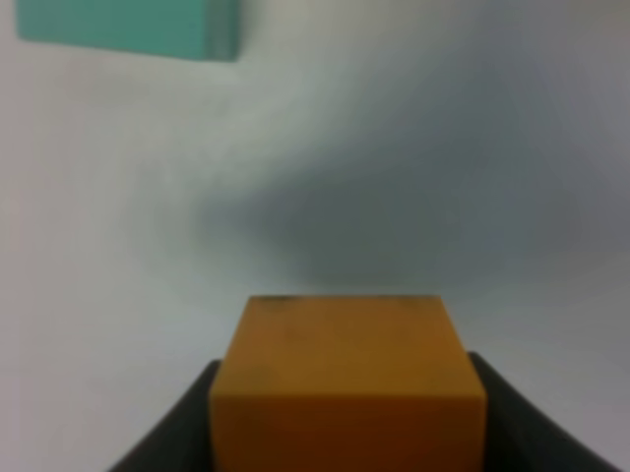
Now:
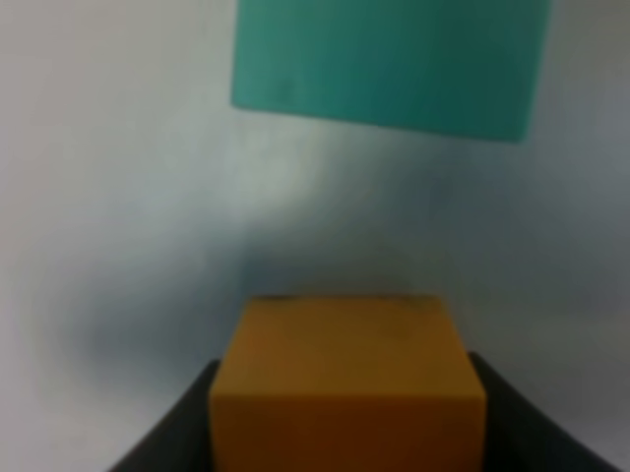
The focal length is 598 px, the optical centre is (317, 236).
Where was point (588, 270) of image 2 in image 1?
[313, 174]
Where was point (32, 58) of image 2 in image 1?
out of view
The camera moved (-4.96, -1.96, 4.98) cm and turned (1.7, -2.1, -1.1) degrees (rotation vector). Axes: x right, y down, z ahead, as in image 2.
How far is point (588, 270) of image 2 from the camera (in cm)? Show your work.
Same point in image 1: (313, 174)
Lens distortion: small
Without the rotation = (313, 174) rotated by (-1.7, 2.1, 1.1) degrees = (336, 192)
Parallax in x = 336 - 588 = -252 px
Pixels from centre = 336 - 317 = 19 px
Depth = (focal length · move right - pixels from centre · move ahead) / parallax = (598 · (-4.96) - 19 · 4.98) / (-252) = (-2966.08 - 94.62) / (-252) = -3060.7 / (-252) = 12.1 cm
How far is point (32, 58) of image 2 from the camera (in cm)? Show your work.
Same point in image 1: out of view, so can't triangulate
Depth by eye ≈ 12.4 cm
